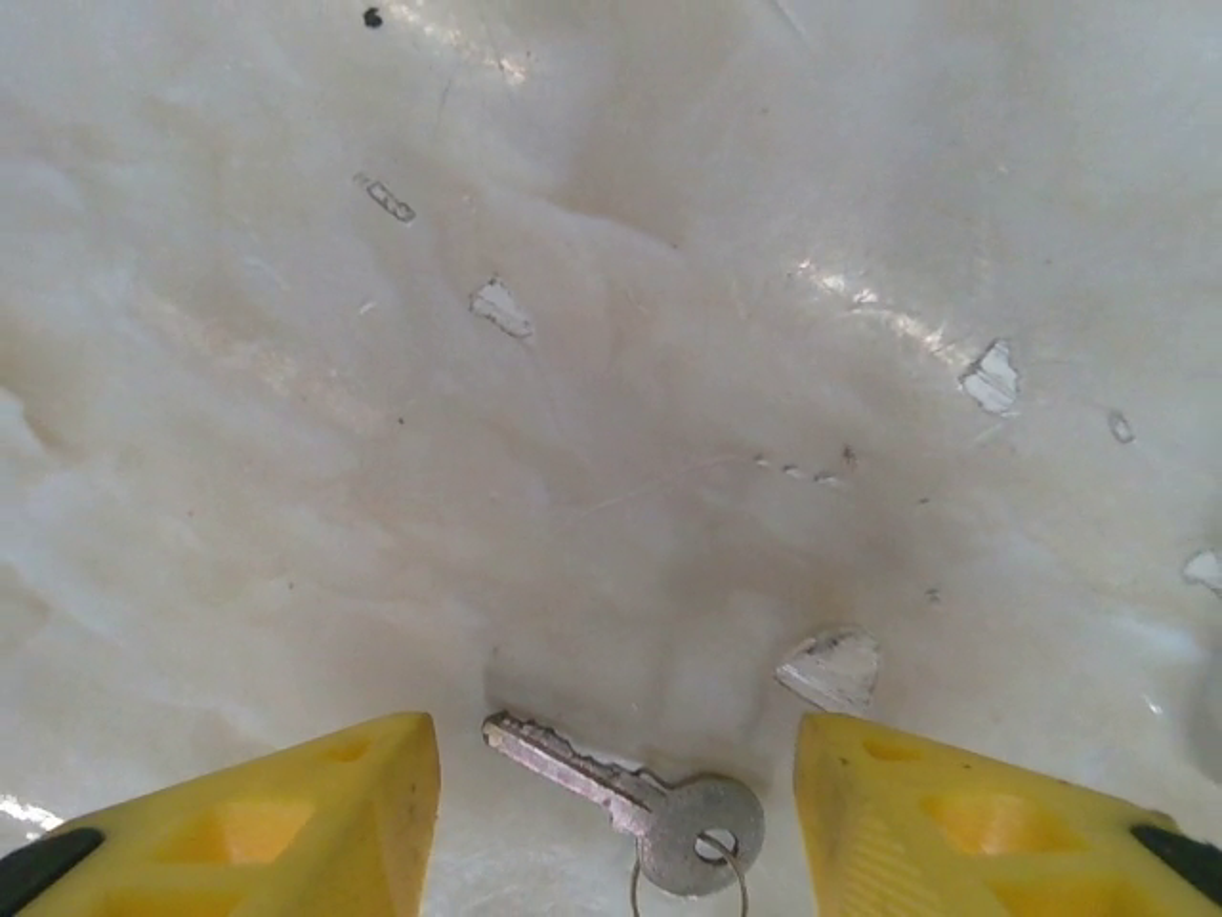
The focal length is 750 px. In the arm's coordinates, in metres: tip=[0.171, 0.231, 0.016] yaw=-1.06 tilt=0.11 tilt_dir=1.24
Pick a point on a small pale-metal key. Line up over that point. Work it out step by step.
Small pale-metal key: at (669, 816)
Going straight down, the gripper lands at: (621, 701)
Error right in the picture ≈ 0.007 m
Error up in the picture ≈ -0.020 m
Picture right, in the arm's axes = (cos(yaw), sin(yaw)) = (cos(-1.06), sin(-1.06)) = (0.489, -0.872)
Picture up, in the arm's axes = (-sin(yaw), cos(yaw)) = (0.872, 0.489)
Move = error right × picture right + error up × picture up = 0.007 × (0.489, -0.872) + (-0.020) × (0.872, 0.489) = (-0.014, -0.016) m
New position = tip + move = (0.171, 0.231) + (-0.014, -0.016) = (0.157, 0.215) m
Length of the move = √((-0.014)² + (-0.016)²) = 0.021 m
Lined up before the move (within 0.02 m)? 0.021 ≥ 0.02, so no
